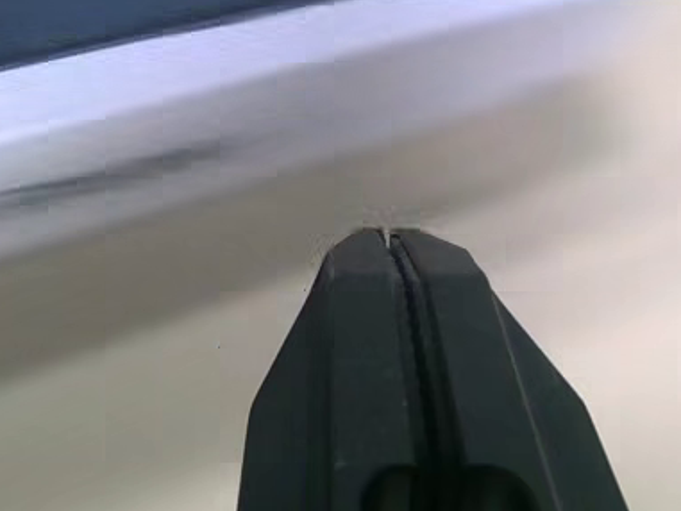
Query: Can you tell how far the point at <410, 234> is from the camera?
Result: 88 millimeters
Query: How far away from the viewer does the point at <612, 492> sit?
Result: 63 millimeters
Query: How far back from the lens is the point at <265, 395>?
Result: 69 millimeters
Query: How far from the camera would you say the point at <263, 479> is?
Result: 62 millimeters
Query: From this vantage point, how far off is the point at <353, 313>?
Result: 73 millimeters
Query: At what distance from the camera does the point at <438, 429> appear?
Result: 64 millimeters
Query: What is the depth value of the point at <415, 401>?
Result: 68 millimeters
